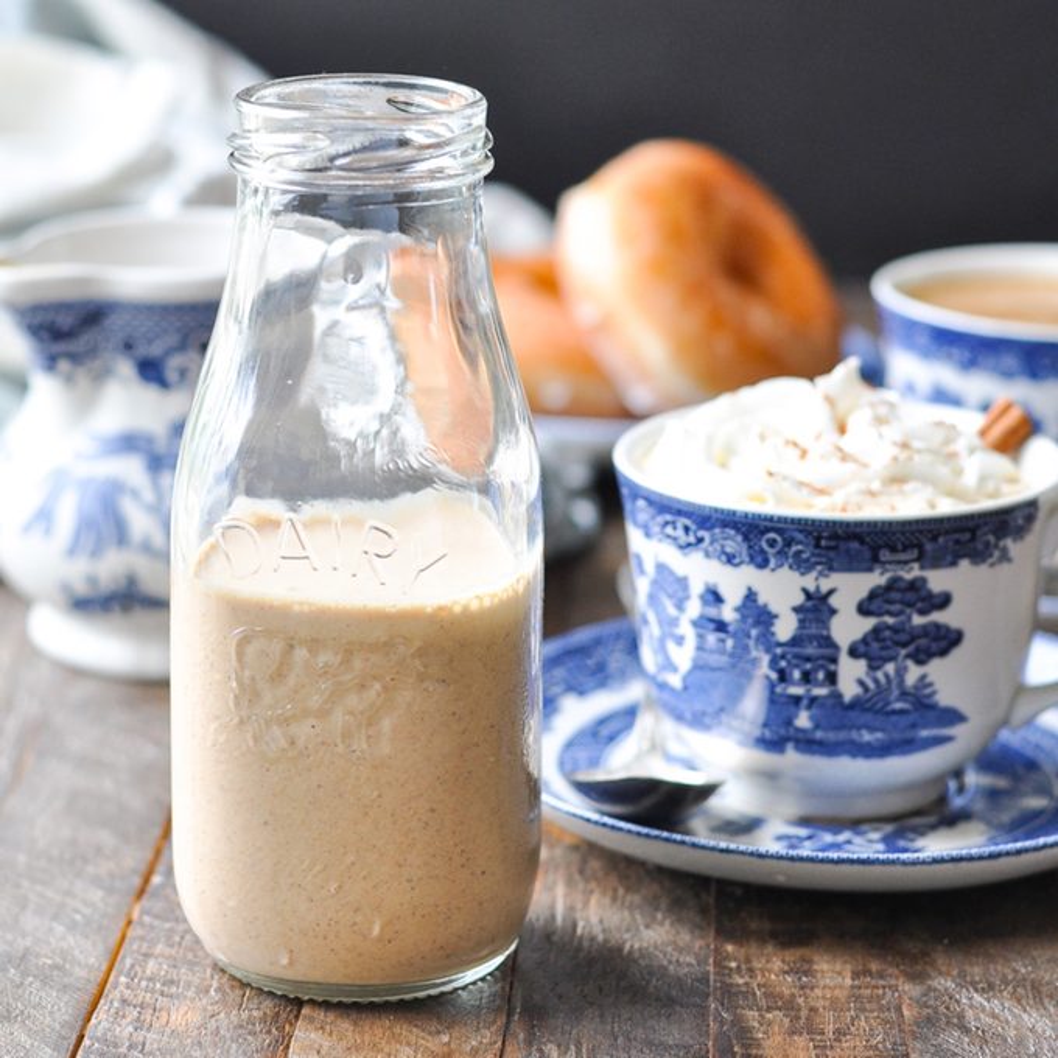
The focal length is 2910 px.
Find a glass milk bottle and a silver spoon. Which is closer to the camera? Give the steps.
Glass milk bottle: at (353, 560), depth: about 48.3 cm
Silver spoon: at (644, 766), depth: about 55.6 cm
Compare the depths: 48.3 < 55.6
Answer: glass milk bottle
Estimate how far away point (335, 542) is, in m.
0.487
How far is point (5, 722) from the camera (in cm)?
62.9
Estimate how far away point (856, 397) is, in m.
0.560
